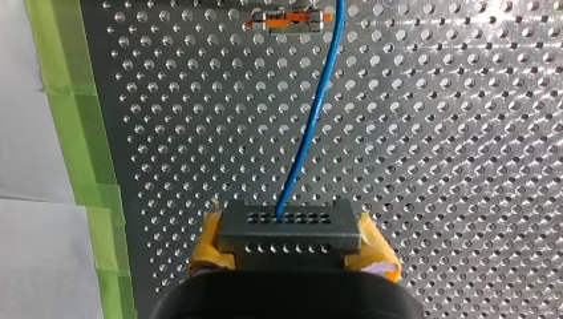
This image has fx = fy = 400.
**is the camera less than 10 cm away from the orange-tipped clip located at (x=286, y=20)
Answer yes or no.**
No.

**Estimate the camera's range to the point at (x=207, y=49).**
The camera is 35.1 cm from the point at (x=207, y=49).

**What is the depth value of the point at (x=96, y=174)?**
Somewhere near 40.9 cm.

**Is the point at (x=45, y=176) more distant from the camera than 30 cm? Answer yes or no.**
Yes.

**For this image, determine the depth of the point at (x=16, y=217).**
About 44.3 cm from the camera.

